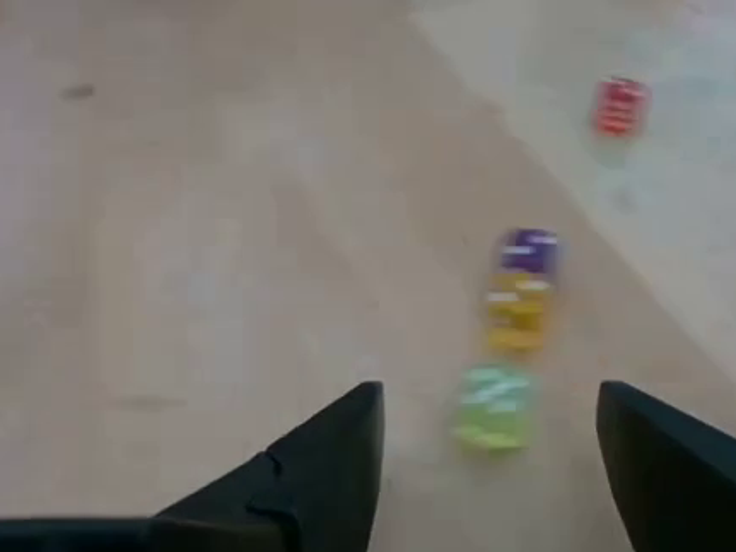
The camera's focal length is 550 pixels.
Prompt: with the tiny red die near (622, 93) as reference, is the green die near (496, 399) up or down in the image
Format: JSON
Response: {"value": "down"}

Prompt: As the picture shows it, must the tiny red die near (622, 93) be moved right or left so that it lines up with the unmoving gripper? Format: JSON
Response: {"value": "left"}

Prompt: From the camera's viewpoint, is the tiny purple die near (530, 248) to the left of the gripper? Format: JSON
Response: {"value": false}

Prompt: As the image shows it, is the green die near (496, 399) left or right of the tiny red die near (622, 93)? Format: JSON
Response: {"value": "left"}

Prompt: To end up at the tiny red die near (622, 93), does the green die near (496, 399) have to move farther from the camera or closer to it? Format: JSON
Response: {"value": "farther"}

